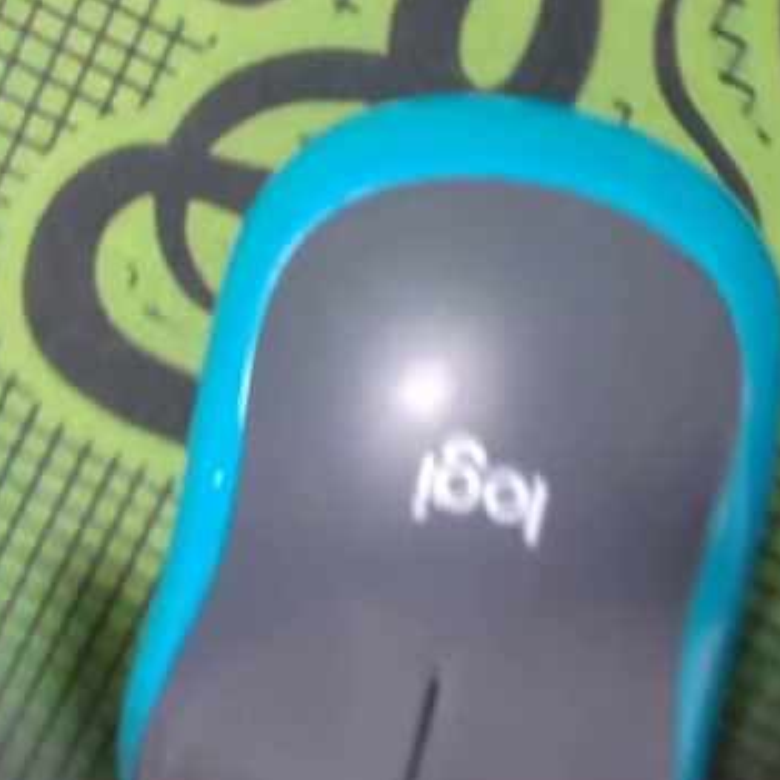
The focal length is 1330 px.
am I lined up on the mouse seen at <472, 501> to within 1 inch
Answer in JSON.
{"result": true}
